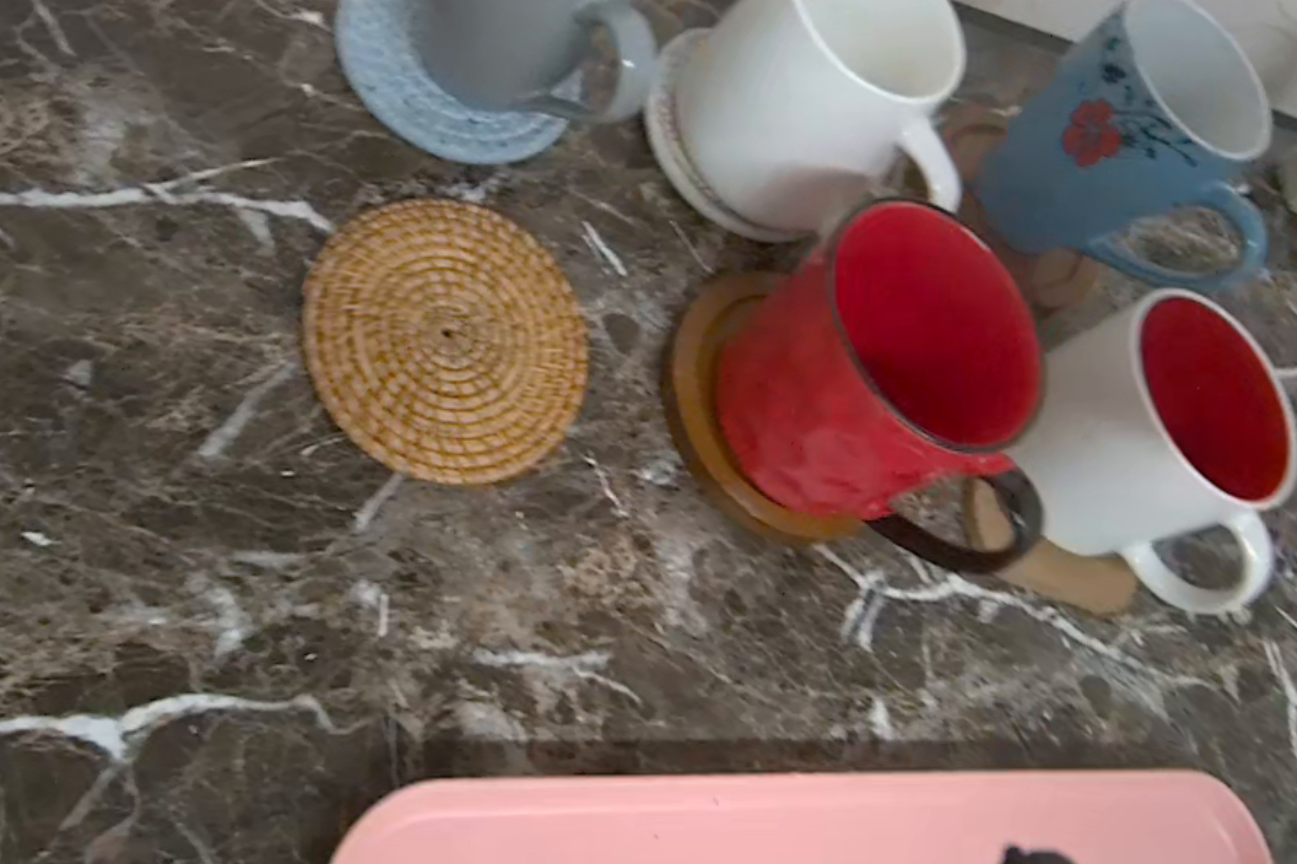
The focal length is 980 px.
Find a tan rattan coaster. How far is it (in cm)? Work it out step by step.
Location: (441, 315)
Opposite edges: (303, 342), (586, 342)
Size in the image = 586 − 303 = 283 px
Actual size ≈ 10.5 cm
Distance = focal length × actual size ÷ size in the image = 980 × 10.5 ÷ 283 = 36.4 cm
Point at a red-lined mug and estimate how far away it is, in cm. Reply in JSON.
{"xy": [886, 406], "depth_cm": 30.3}
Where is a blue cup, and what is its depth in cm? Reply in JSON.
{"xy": [1147, 122], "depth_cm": 40.0}
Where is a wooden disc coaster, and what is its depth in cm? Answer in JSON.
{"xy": [702, 351], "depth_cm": 39.1}
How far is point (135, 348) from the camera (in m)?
0.32
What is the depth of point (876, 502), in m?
0.35
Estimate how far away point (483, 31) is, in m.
0.35
